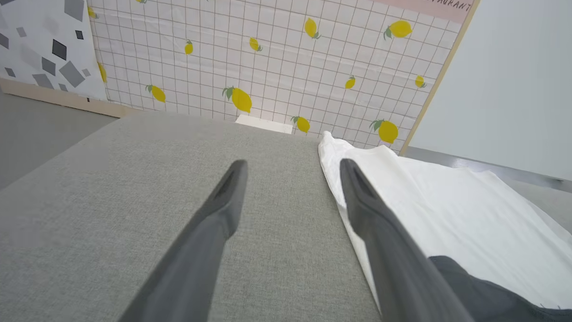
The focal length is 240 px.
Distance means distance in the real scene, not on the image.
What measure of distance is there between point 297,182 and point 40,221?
10.27 inches

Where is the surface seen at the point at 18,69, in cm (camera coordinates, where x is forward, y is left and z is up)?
(86.3, 107.4, 36.5)

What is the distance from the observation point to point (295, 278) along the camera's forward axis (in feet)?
0.67

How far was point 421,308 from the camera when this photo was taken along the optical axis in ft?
0.18

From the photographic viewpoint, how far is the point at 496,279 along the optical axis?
9.16 inches

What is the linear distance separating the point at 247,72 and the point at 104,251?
2.390ft

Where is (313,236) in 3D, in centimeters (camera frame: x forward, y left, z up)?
(24.0, -2.8, -7.5)

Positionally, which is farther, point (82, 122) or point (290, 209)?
point (82, 122)

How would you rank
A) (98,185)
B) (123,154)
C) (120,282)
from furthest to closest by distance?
(123,154) → (98,185) → (120,282)

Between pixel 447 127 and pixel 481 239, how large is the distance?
92.9 cm

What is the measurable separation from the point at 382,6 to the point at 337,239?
721mm

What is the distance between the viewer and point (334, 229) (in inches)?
9.87

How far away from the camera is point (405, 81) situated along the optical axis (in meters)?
0.78

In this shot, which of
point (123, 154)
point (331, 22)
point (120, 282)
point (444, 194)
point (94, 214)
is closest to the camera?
point (120, 282)

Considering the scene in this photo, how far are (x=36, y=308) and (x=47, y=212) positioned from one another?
0.10 meters

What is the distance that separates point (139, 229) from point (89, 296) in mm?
61

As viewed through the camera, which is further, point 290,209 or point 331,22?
point 331,22

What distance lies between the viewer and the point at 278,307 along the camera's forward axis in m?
0.18

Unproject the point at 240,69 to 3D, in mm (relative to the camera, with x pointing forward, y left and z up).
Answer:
(808, 158, 321)

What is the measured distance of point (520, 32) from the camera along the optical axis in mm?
808

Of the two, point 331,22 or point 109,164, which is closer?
point 109,164

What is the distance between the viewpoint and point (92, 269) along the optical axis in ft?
0.60

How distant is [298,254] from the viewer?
0.724 ft
